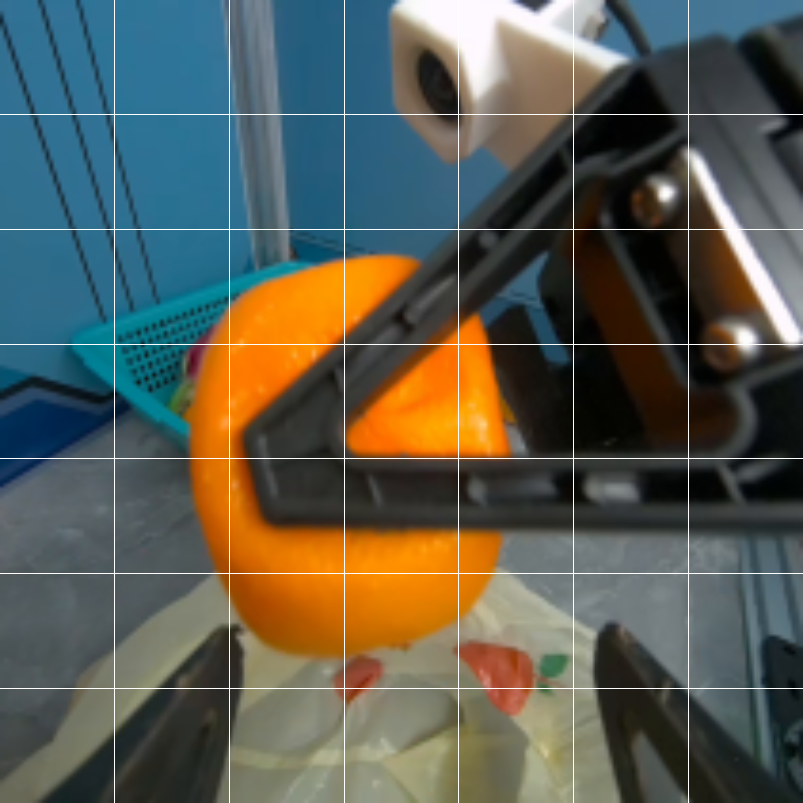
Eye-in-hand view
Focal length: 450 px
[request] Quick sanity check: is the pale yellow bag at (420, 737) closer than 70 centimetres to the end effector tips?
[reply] Yes.
